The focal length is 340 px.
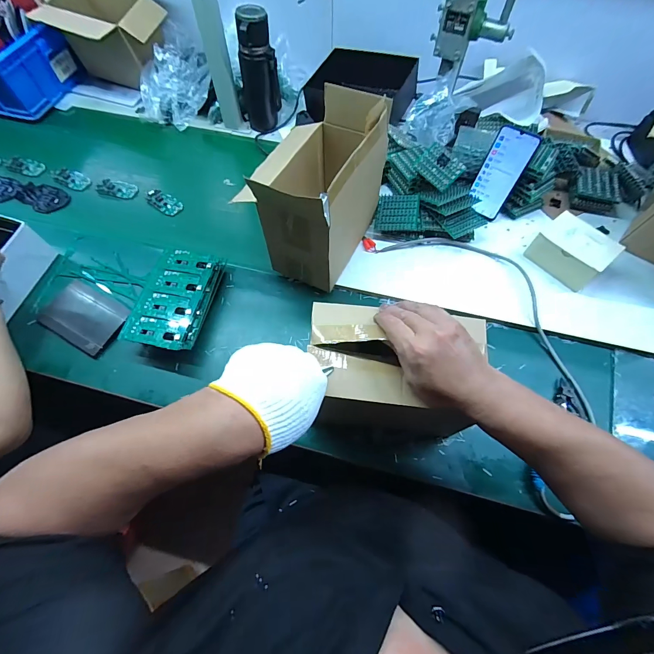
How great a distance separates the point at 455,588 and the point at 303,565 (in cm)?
12.6

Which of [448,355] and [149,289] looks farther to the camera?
[149,289]

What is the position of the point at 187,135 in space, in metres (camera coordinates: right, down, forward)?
(-0.385, -0.529, 0.937)

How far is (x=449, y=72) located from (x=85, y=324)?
815 mm

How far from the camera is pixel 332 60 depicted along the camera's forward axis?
0.87 metres

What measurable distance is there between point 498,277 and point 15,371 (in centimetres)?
83.9

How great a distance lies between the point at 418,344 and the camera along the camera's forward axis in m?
0.35

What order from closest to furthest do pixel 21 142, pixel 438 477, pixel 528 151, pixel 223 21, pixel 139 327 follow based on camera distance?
pixel 438 477
pixel 139 327
pixel 528 151
pixel 223 21
pixel 21 142

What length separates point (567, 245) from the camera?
0.62 meters

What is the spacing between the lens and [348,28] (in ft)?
2.94

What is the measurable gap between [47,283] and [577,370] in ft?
3.22

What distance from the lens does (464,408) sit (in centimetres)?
35.3

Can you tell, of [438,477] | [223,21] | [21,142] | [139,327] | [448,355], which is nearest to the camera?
[448,355]

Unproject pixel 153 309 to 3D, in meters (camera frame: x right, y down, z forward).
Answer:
(-0.294, -0.029, 0.575)

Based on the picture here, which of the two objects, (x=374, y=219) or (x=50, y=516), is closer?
(x=50, y=516)

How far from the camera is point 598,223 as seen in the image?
2.442ft

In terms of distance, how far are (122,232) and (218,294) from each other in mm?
281

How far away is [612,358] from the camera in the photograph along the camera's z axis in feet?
1.93

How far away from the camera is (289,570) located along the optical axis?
0.904ft

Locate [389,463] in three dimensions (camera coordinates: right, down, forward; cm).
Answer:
(9.6, 21.0, 52.4)

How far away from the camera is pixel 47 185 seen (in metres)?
0.80

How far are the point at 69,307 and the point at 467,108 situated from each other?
2.856ft
